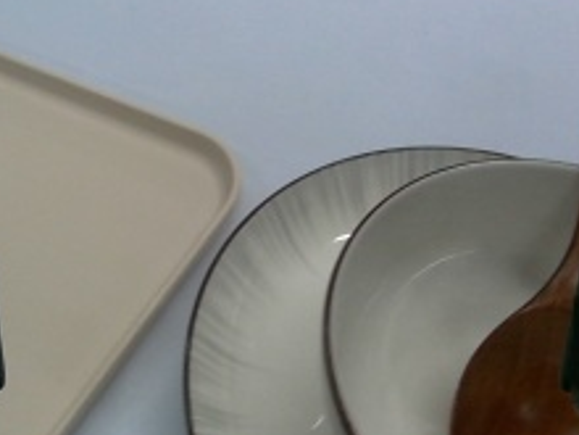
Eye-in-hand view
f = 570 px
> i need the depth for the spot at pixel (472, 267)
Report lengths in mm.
185 mm
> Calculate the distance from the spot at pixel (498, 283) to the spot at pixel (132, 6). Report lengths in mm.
270 mm
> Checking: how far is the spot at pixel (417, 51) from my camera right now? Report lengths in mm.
325 mm
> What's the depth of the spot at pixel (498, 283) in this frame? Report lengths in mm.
189 mm
